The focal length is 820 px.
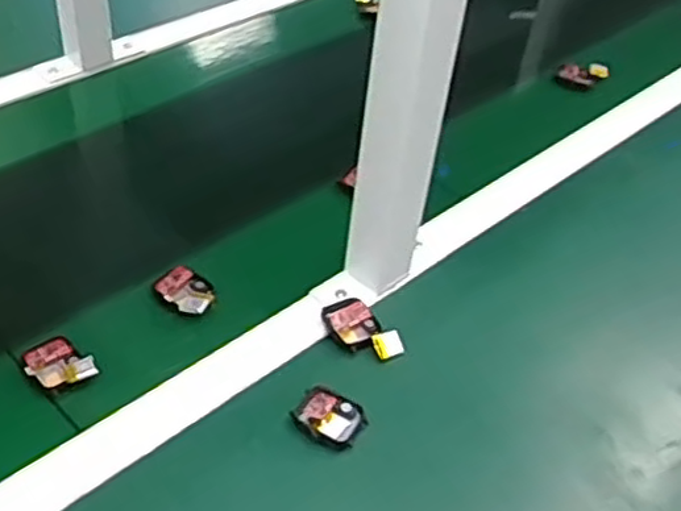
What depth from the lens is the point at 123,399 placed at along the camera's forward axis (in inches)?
22.34

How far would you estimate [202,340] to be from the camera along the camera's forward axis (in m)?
0.60

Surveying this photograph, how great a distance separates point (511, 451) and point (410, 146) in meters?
0.22

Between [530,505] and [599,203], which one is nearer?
[530,505]

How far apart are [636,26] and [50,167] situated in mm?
790

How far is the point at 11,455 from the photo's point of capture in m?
0.54

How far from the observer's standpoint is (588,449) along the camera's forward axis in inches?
22.26

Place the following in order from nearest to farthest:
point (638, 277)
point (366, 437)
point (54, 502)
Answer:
point (54, 502) → point (366, 437) → point (638, 277)

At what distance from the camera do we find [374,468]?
1.768ft

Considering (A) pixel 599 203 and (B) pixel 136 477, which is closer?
(B) pixel 136 477

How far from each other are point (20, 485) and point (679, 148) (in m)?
0.69

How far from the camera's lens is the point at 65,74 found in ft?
2.79

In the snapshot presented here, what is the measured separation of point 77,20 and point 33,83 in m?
0.08

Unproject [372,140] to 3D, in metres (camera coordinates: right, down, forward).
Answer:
(0.022, -0.081, 0.580)

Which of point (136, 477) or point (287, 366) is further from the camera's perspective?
point (287, 366)

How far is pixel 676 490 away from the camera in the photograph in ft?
1.79

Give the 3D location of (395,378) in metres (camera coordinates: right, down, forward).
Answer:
(0.039, 0.088, 0.585)

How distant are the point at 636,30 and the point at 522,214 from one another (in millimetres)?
434

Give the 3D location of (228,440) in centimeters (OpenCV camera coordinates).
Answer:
(-7.4, 12.2, 53.8)

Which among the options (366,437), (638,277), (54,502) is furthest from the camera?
(638,277)

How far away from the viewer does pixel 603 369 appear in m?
0.64

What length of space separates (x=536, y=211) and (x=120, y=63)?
466 millimetres
